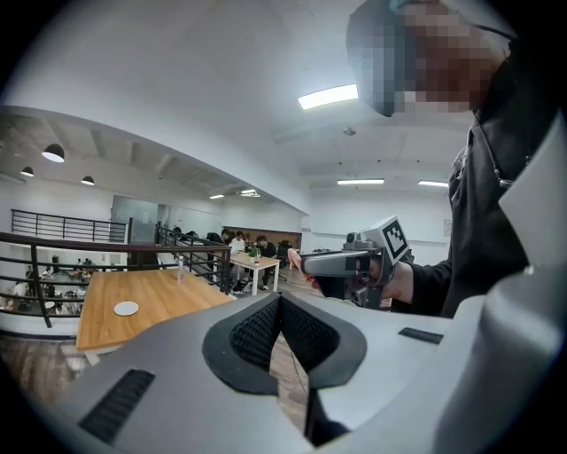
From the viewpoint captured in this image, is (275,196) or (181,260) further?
(275,196)

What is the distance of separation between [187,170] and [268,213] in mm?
3533

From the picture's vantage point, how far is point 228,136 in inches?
65.75

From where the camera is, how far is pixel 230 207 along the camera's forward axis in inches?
241.32

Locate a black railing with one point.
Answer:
(53, 245)

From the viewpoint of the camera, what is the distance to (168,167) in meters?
3.784

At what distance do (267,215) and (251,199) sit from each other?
1111mm

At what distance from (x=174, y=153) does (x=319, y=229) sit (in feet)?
13.523

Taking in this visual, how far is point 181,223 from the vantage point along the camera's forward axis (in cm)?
518.1

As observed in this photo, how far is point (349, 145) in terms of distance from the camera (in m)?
2.399

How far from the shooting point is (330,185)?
414.2 cm

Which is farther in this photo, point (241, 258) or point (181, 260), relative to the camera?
point (241, 258)

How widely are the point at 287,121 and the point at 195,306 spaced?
289.6 centimetres

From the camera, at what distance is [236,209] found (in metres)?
6.000

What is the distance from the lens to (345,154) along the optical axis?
2.686 metres

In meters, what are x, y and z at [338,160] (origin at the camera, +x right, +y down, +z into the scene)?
(1.414, -1.700, 2.983)

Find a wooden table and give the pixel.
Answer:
(150, 298)

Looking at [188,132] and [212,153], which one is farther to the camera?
[212,153]

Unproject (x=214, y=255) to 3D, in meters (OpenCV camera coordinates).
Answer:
(-1.133, 0.449, 2.115)

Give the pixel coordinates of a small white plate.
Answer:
(125, 309)
